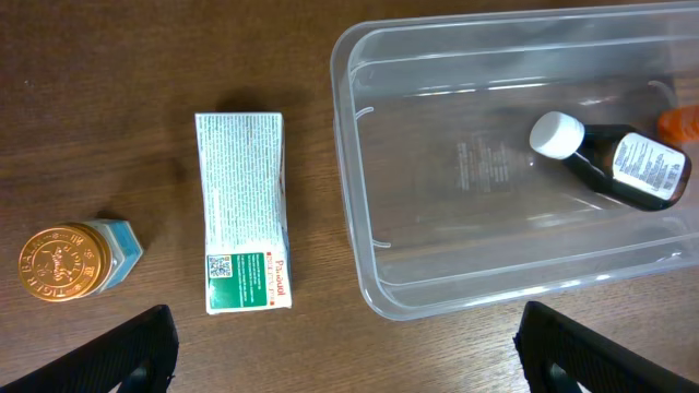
Q: Hey, which is nearer the camera, the white-and-green carton or the white cap?
(1) the white-and-green carton (2) the white cap
A: (1) the white-and-green carton
Q: Please estimate the real-world length of the white-and-green carton, taking its longest visible dimension.
(1) 0.117 m (2) 0.219 m
A: (1) 0.117 m
Q: Give your best guess for how wide the white-and-green carton is.
(1) 0.079 m (2) 0.133 m (3) 0.047 m
A: (3) 0.047 m
Q: What distance separates the white cap at (557, 135) from the white-and-green carton at (238, 137)?
(1) 0.212 m (2) 0.416 m
A: (1) 0.212 m
